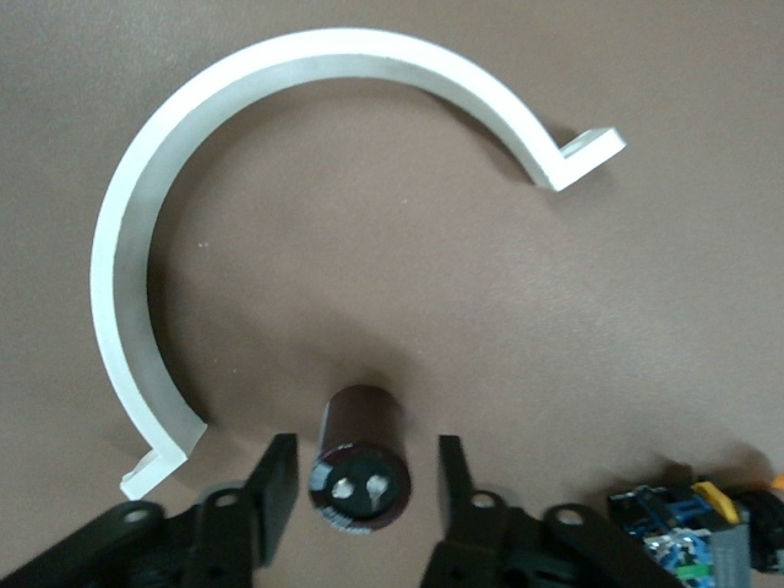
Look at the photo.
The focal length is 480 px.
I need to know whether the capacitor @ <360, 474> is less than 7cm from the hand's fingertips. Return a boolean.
True
